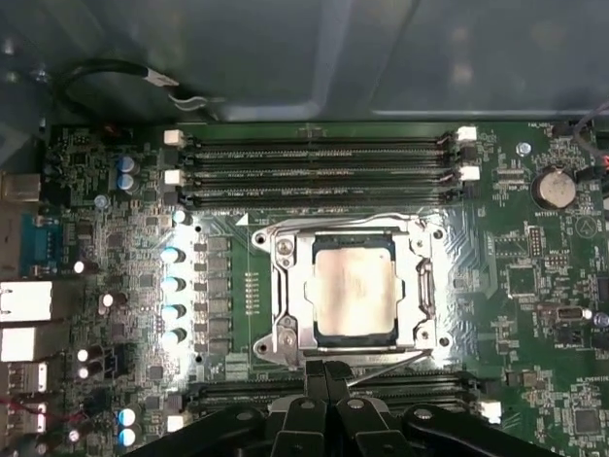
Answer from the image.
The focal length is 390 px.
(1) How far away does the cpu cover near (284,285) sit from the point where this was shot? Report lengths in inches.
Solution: around 7.7 in
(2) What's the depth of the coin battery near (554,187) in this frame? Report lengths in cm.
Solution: around 20.7 cm
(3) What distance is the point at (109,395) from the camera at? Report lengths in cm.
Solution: around 18.8 cm
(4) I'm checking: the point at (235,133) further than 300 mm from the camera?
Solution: nope
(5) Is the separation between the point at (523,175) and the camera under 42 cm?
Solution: yep
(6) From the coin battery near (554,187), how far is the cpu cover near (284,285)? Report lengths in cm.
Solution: around 15.4 cm
